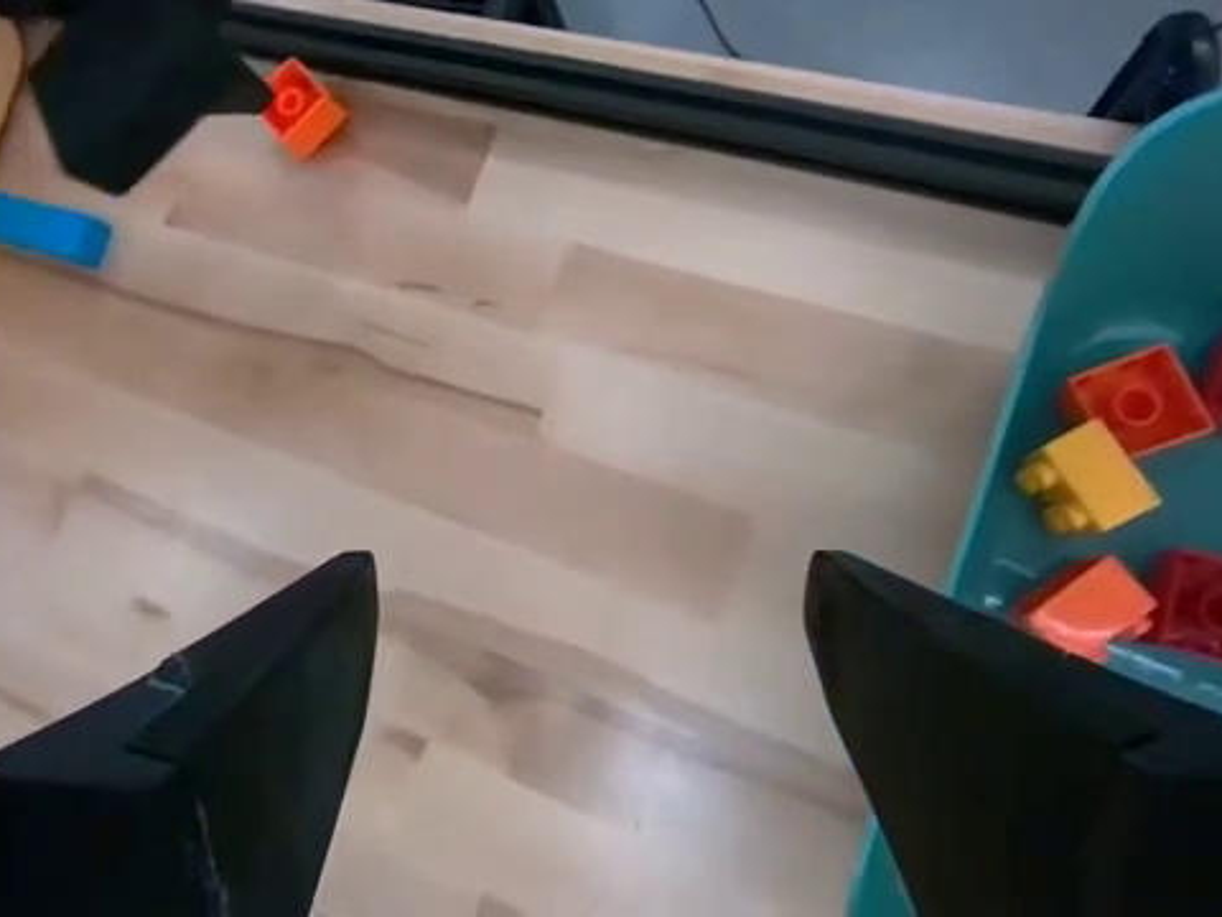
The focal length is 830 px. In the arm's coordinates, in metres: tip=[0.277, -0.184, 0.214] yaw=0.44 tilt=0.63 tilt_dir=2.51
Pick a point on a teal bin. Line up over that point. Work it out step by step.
Teal bin: at (1213, 225)
Spot straight below the gripper: (755, 607)
Error right in the image ≈ 0.137 m
Error up in the image ≈ 0.106 m
Image right, in the arm's axes = (cos(yaw), sin(yaw)) = (cos(0.44), sin(0.44)) = (0.905, 0.426)
Image up, in the arm's axes = (-sin(yaw), cos(yaw)) = (-0.426, 0.905)
Move = error right * image right + error up * image up = 0.137 * (0.905, 0.426) + 0.106 * (-0.426, 0.905) = (0.079, 0.154) m
Goal = tip + move = (0.277, -0.184) + (0.079, 0.154) = (0.356, -0.030) m
Distance to move = sqrt(0.079^2 + 0.154^2) = 0.173 m
Already lined up (within 0.02 m)? 0.173 >= 0.02, so no
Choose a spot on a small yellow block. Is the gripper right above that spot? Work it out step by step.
Small yellow block: at (1083, 480)
Spot straight below the gripper: (755, 607)
Error right in the image ≈ 0.106 m
Error up in the image ≈ 0.039 m
Image right, in the arm's axes = (cos(yaw), sin(yaw)) = (cos(0.44), sin(0.44)) = (0.905, 0.426)
Image up, in the arm's axes = (-sin(yaw), cos(yaw)) = (-0.426, 0.905)
Move = error right * image right + error up * image up = 0.106 * (0.905, 0.426) + 0.039 * (-0.426, 0.905) = (0.079, 0.080) m
Goal = tip + move = (0.277, -0.184) + (0.079, 0.080) = (0.356, -0.104) m
Distance to move = sqrt(0.079^2 + 0.080^2) = 0.112 m
Lined up (within 0.02 m)? 0.112 >= 0.02, so no
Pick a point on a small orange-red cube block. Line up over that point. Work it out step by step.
Small orange-red cube block: at (301, 115)
Spot straight below the gripper: (755, 607)
Error right in the image ≈ -0.196 m
Error up in the image ≈ 0.227 m
Image right, in the arm's axes = (cos(yaw), sin(yaw)) = (cos(0.44), sin(0.44)) = (0.905, 0.426)
Image up, in the arm's axes = (-sin(yaw), cos(yaw)) = (-0.426, 0.905)
Move = error right * image right + error up * image up = -0.196 * (0.905, 0.426) + 0.227 * (-0.426, 0.905) = (-0.274, 0.122) m
Goal = tip + move = (0.277, -0.184) + (-0.274, 0.122) = (0.003, -0.062) m
Distance to move = sqrt((-0.274)^2 + 0.122^2) = 0.300 m
Already lined up (within 0.02 m)? 0.300 >= 0.02, so no
